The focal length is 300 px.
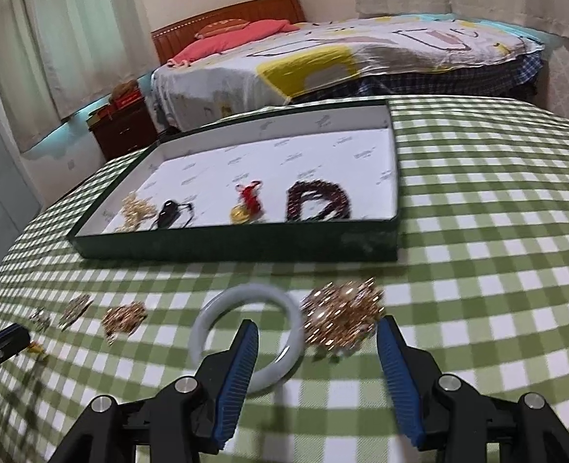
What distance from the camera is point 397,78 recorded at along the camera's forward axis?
62.4 cm

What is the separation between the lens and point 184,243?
21.2 centimetres

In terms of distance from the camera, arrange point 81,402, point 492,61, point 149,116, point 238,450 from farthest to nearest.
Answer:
point 149,116
point 492,61
point 81,402
point 238,450

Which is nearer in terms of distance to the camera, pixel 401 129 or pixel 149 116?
pixel 401 129

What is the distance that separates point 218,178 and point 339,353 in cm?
23.7

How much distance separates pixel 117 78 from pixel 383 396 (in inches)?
101.79

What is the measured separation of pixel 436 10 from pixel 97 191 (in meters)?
1.833

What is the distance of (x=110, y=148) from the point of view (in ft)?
6.150

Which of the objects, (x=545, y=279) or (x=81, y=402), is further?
(x=81, y=402)

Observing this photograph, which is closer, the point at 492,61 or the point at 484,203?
the point at 484,203

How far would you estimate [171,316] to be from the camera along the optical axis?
7.46 inches

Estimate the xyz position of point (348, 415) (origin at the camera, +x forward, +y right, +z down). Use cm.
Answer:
(11.5, 2.7, 8.3)

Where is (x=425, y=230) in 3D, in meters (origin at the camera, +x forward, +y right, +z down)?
(0.188, 0.095, -0.002)

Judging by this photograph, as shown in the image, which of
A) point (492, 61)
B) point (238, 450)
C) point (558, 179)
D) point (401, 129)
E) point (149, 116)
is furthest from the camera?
point (149, 116)

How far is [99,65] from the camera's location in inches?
68.63

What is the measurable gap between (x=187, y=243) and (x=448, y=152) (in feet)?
0.818

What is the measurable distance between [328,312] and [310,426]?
0.188 ft

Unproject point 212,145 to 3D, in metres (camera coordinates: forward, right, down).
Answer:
(0.391, -0.099, -0.118)

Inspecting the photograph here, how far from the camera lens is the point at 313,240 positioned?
178mm

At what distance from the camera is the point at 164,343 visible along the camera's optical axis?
0.569ft

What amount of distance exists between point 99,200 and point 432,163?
1.211 ft

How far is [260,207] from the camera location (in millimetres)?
246

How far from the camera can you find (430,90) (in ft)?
2.273
